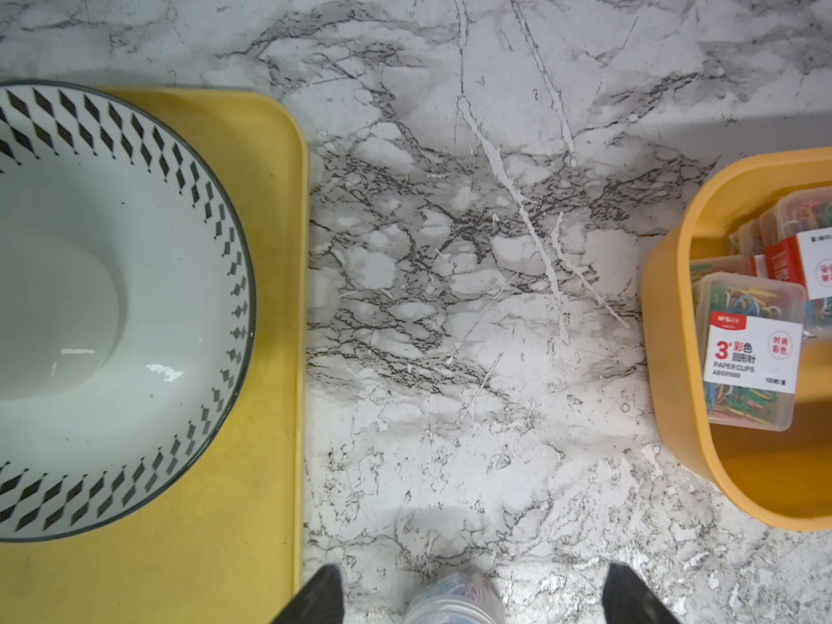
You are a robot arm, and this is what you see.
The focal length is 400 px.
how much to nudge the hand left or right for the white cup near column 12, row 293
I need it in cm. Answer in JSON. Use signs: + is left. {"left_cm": 18.1}
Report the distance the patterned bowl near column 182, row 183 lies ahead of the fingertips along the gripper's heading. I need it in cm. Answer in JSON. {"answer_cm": 15.6}
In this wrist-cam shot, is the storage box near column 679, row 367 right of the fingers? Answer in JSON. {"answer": true}
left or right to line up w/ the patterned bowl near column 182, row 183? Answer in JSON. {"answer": "left"}
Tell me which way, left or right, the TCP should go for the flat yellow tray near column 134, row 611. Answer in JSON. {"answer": "left"}
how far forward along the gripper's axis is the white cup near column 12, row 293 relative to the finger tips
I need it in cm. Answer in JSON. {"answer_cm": 8.9}
